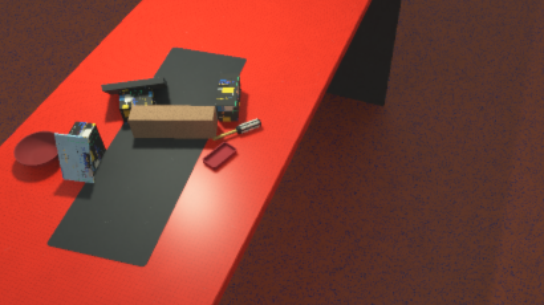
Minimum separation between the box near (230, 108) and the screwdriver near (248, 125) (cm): 2.3
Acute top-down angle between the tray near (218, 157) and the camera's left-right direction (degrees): 48
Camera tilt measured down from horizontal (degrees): 47
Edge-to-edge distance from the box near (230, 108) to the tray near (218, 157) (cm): 7.1
